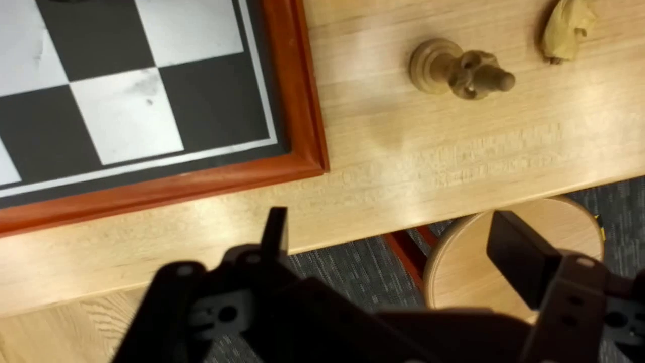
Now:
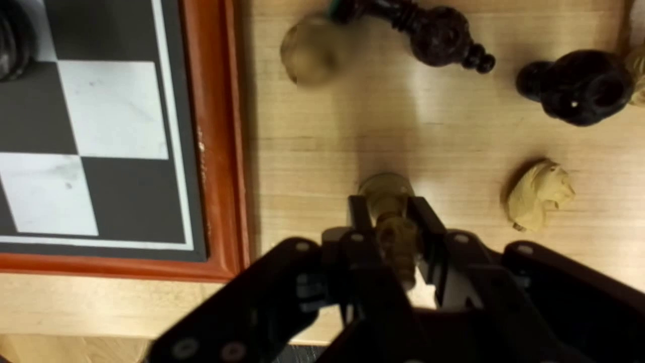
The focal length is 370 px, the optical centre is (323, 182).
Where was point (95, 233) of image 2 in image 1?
[181, 147]
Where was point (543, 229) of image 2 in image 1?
[575, 61]
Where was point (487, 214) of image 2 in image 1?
[525, 58]
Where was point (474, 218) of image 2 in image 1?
[515, 65]
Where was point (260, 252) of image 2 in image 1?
[330, 145]
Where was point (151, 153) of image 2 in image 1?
[227, 48]
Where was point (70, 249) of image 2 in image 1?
[157, 171]
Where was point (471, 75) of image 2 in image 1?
out of view
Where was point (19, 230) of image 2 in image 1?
[104, 162]
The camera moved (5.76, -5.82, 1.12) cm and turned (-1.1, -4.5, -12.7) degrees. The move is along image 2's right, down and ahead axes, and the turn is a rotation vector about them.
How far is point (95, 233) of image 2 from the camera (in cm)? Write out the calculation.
Match in image 1: (181, 147)
Lens distortion: small
Corrected for the turn = (181, 147) rotated by (1.1, 4.5, 12.7) degrees = (224, 114)
Disparity in x = 224 − 95 = 129 px
Pixels from centre = 224 − 323 = -99 px
Depth = (focal length × move right − pixels from centre × move ahead) / disparity = (370 × 5.76 − (-99) × 1.12) / 129 = (2131.2 − (-110.88)) / 129 = 2242.08 / 129 = 17.4 cm
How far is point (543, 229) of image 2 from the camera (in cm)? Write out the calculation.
Match in image 1: (575, 61)
Lens distortion: small
Corrected for the turn = (575, 61) rotated by (1.1, 4.5, 12.7) degrees = (645, 111)
Disparity in y = 111 − 229 = -118 px
Pixels from centre = 111 − 182 = -71 px
Depth = (focal length × move down − pixels from centre × move ahead) / disparity = (370 × (-5.82) − (-71) × 1.12) / (-118) = (-2153.4 − (-79.52)) / (-118) = -2073.88 / (-118) = 17.6 cm
